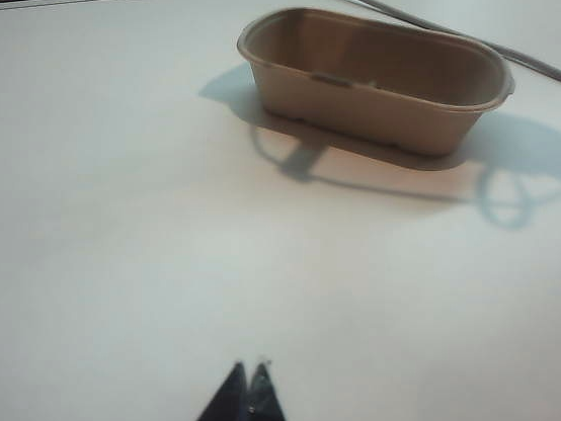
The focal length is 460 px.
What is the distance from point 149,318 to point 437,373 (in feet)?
0.441

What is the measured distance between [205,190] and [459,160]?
176 mm

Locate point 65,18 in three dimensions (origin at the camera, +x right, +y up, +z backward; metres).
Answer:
(-0.210, 0.188, -0.455)

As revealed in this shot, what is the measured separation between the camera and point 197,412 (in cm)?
19.1

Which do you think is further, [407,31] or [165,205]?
[407,31]

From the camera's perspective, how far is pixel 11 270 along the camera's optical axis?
0.238m

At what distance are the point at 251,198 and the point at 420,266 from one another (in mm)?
107

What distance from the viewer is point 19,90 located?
0.358 metres

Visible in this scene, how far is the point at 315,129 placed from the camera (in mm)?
337

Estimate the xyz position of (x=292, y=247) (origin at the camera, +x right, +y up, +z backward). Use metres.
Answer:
(0.006, -0.021, -0.255)

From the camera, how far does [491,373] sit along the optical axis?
0.675ft

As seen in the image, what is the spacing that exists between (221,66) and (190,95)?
0.054 meters

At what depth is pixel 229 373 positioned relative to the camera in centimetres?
20.2

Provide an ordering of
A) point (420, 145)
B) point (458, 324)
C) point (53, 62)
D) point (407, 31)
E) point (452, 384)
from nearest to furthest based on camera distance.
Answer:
point (452, 384), point (458, 324), point (420, 145), point (407, 31), point (53, 62)

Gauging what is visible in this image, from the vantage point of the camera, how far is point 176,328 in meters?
0.218

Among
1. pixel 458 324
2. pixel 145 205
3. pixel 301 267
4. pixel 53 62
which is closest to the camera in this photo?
pixel 458 324

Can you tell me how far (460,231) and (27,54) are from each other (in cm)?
37.8

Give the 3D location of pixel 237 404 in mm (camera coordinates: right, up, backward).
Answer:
(-8, -37, -89)

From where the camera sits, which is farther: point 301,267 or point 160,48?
point 160,48

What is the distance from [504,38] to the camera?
46.8 centimetres

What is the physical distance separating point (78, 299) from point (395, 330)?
15.3 centimetres

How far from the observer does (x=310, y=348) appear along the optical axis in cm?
21.2

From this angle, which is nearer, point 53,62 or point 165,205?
point 165,205
